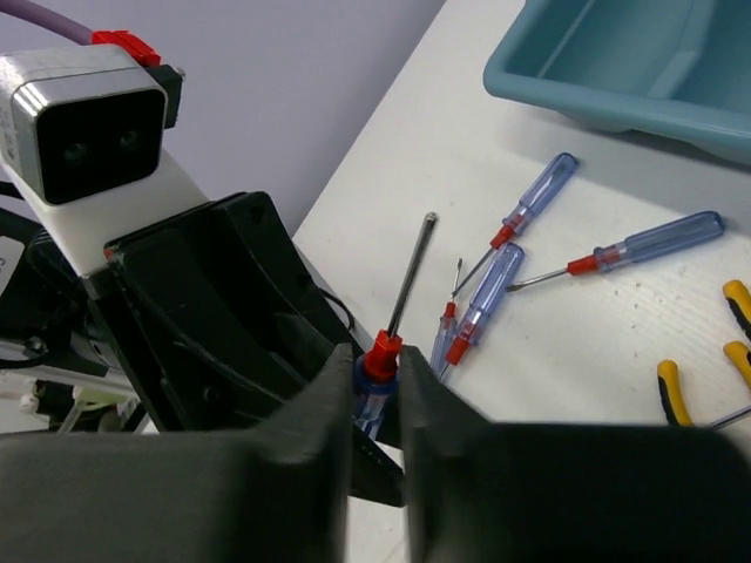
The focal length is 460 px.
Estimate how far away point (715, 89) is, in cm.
31.6
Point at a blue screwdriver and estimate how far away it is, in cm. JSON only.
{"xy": [695, 229], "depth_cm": 30.5}
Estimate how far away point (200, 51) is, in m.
0.59
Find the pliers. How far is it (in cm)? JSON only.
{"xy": [669, 386], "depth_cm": 28.1}
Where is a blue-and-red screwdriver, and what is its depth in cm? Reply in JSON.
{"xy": [565, 164], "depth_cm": 39.7}
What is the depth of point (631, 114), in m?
0.28
